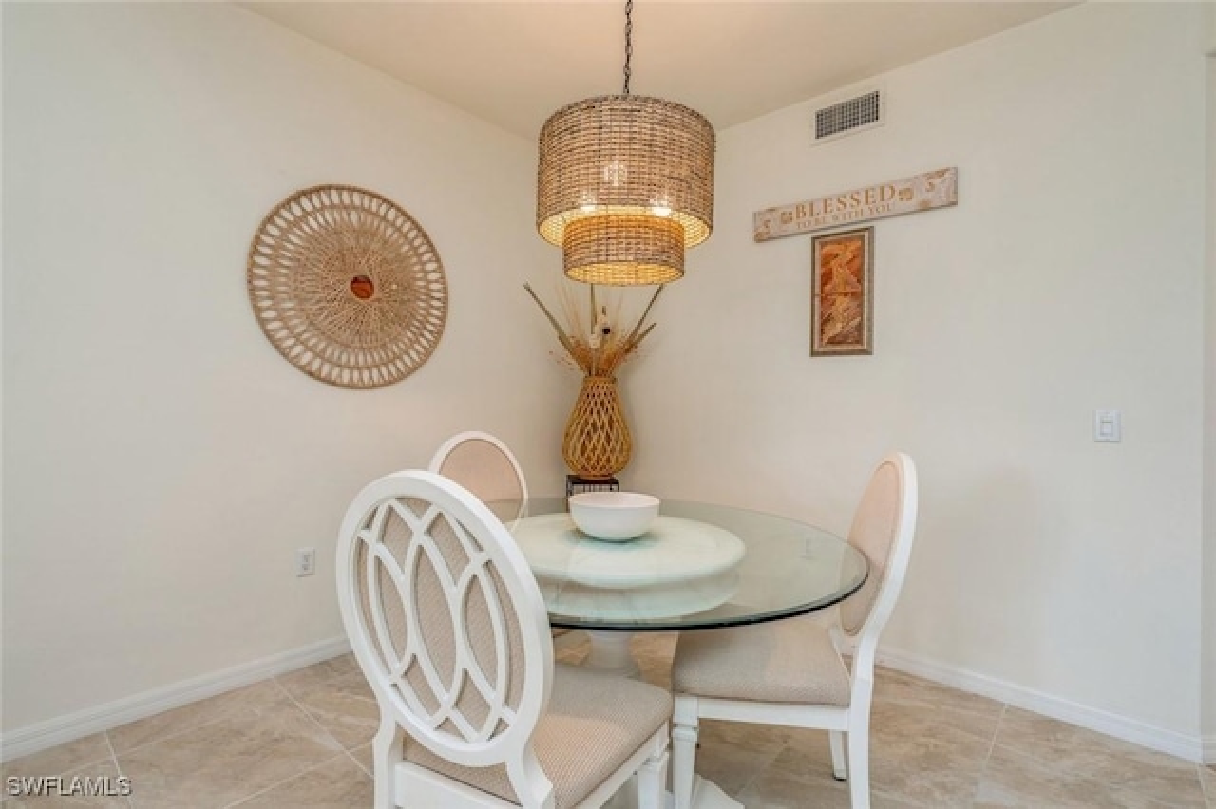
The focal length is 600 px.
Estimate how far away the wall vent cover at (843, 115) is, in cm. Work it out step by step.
Edges: (813, 126), (881, 105)
Physical span ≈ 29.9 cm
Apparent span = √((881 − 813)² + (126 − 105)²) = 71 px
Distance from the camera = focal length × physical span ÷ apparent span = 600 × 29.9 ÷ 71 = 252.7 cm
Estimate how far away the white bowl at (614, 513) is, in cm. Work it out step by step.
Edges: (568, 512), (659, 512)
Physical span ≈ 23.8 cm
Apparent span = 659 − 568 = 91 px
Distance from the camera = focal length × physical span ÷ apparent span = 600 × 23.8 ÷ 91 = 156.9 cm
